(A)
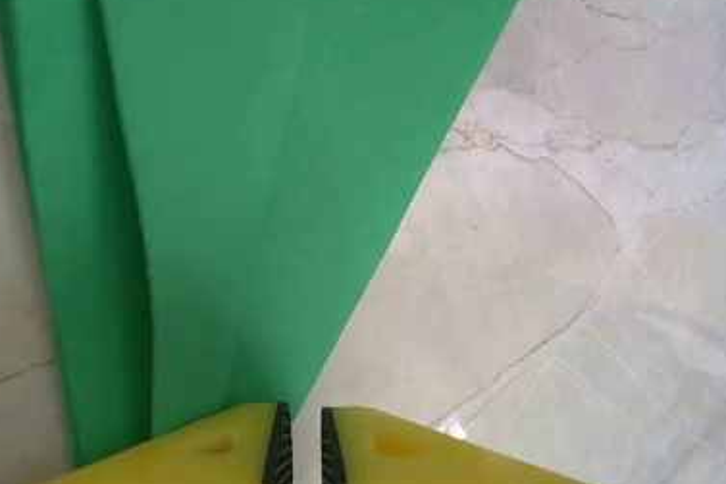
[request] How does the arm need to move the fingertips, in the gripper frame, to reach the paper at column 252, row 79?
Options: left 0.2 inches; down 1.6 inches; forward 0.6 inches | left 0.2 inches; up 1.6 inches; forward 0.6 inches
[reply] left 0.2 inches; up 1.6 inches; forward 0.6 inches
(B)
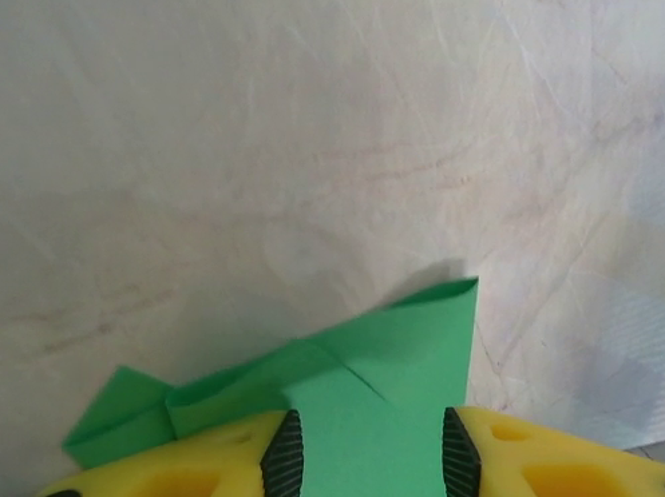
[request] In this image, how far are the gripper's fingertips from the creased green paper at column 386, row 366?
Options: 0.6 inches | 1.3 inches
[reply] 0.6 inches
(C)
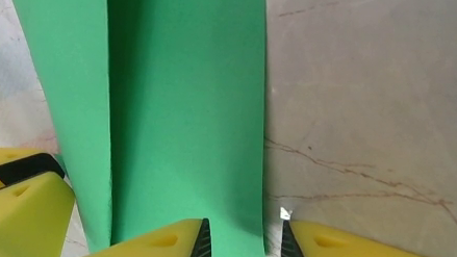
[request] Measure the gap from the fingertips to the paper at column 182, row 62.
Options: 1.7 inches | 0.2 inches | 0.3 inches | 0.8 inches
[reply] 1.7 inches
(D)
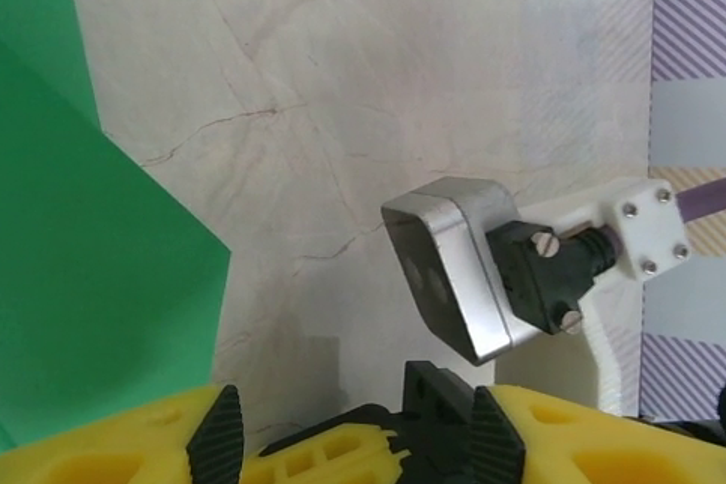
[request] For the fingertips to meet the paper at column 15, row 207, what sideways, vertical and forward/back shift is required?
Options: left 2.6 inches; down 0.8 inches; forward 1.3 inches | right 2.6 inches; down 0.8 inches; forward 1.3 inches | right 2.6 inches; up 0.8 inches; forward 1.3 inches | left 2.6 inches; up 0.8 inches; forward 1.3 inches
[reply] left 2.6 inches; up 0.8 inches; forward 1.3 inches
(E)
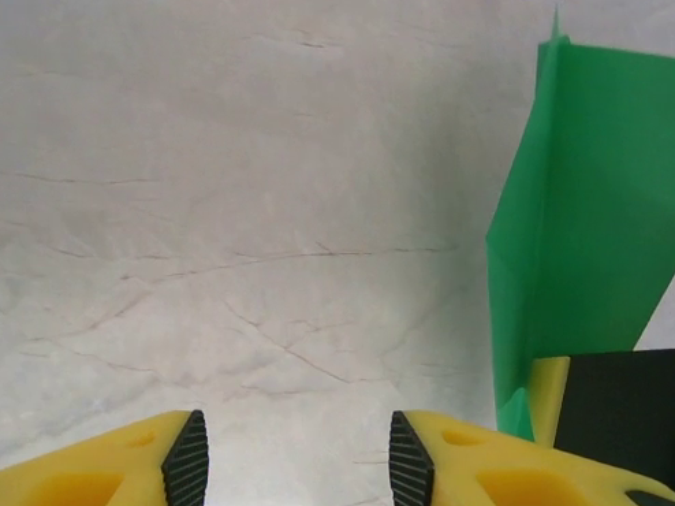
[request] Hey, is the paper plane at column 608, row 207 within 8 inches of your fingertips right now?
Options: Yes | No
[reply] Yes
